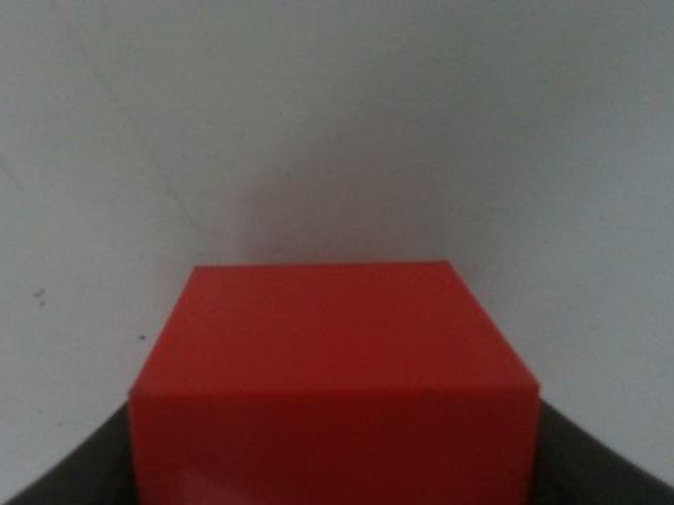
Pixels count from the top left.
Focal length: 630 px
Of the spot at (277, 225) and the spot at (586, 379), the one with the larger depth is the spot at (586, 379).
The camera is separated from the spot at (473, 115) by 140 mm.
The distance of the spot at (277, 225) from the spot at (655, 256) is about 92 mm.
